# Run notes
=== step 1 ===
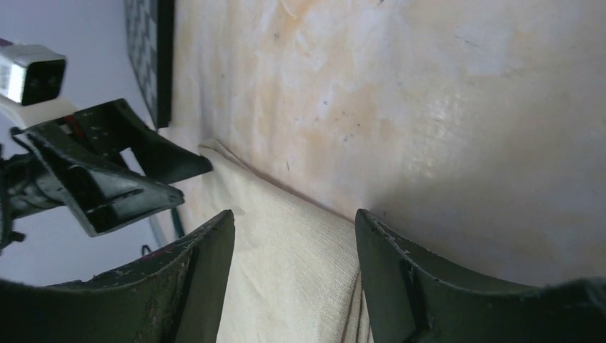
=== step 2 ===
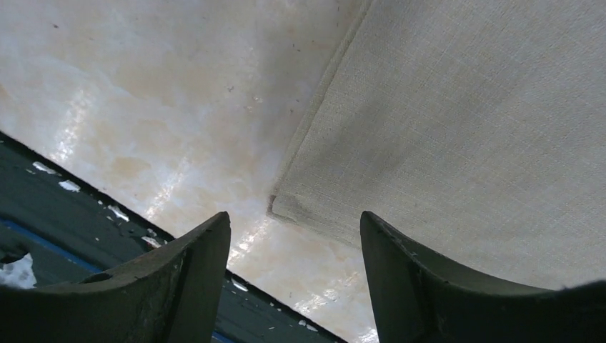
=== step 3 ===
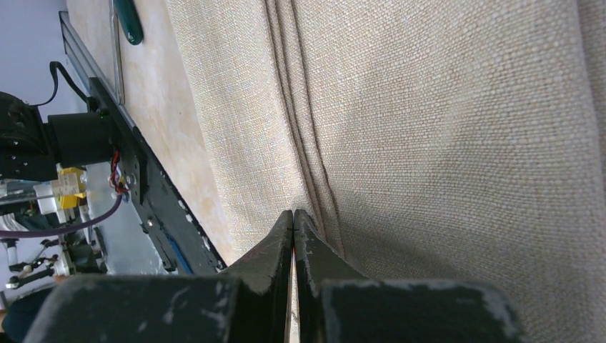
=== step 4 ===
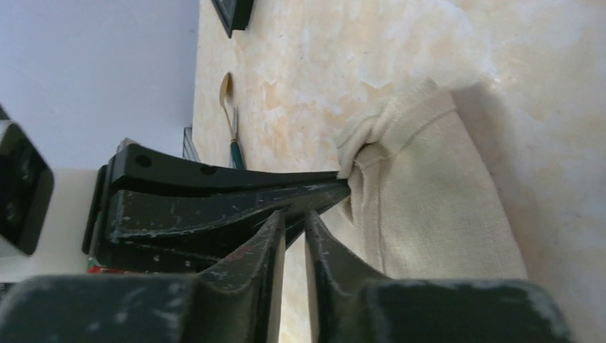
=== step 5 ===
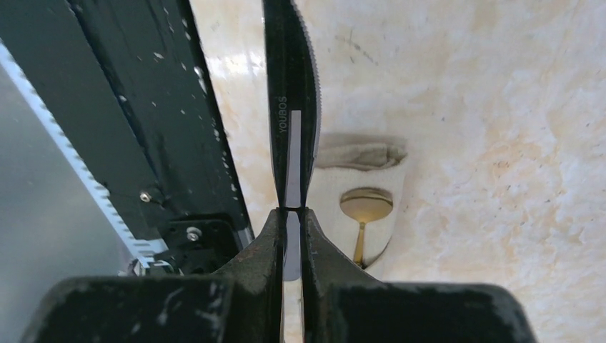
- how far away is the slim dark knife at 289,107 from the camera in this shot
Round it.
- Maybe 9 cm.
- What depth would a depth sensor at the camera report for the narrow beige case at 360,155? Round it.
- About 23 cm.
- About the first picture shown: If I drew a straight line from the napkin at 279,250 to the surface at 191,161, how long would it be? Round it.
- Somewhere around 16 cm.
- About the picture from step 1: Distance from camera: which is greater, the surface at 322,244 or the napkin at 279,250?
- Farther: the napkin at 279,250
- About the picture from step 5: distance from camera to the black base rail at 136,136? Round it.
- The camera is 23 cm from the black base rail at 136,136.
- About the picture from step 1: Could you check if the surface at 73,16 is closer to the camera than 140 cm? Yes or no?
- Yes
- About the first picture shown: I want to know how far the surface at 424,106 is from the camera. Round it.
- 12 cm from the camera.
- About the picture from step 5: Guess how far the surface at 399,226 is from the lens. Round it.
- I'd say 28 cm.
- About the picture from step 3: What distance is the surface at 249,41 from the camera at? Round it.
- Estimated at 14 cm.
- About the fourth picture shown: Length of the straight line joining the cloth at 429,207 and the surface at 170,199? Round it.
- Straight line: 12 cm.
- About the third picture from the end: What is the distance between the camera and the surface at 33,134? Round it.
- Looks like 31 cm.
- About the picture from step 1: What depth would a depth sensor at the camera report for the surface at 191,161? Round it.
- Looks like 33 cm.
